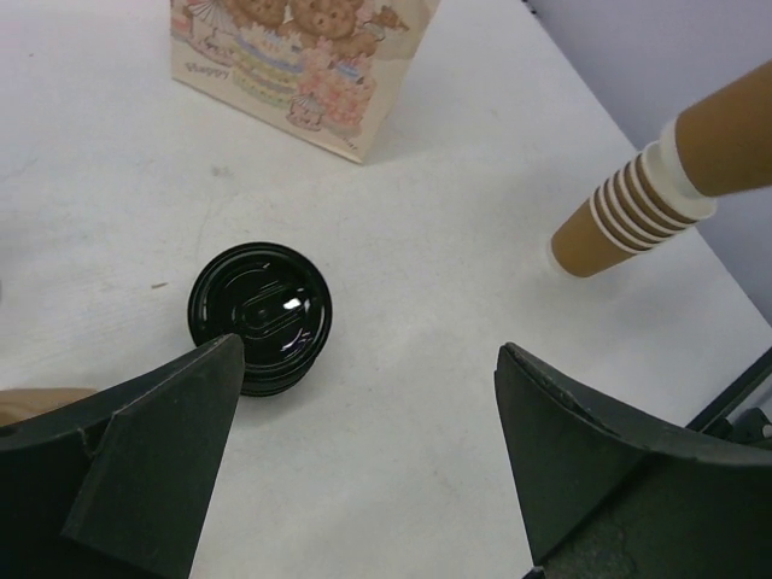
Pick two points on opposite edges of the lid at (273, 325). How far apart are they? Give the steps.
Actual size ≈ 9.1 cm
Opposite edges: (213, 260), (311, 365)
Apparent size = √((311 - 213)² + (365 - 260)²) = 144 px
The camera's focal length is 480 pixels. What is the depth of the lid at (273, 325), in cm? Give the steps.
Distance = focal length · actual size / apparent size = 480 · 9.1 / 144 = 30.3 cm
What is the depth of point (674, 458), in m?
0.060
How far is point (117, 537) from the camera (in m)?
0.082
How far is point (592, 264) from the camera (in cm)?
51.7
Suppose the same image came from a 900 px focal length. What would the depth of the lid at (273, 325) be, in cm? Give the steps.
Distance = focal length · actual size / apparent size = 900 · 9.1 / 144 = 56.9 cm
